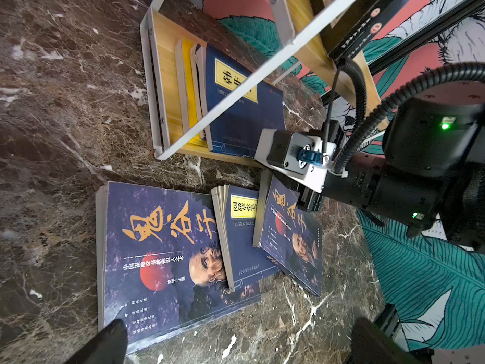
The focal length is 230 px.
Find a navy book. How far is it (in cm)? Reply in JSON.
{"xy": [163, 289], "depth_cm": 24.2}
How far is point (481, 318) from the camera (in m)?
0.63
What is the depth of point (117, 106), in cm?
28.4
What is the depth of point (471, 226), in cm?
19.5
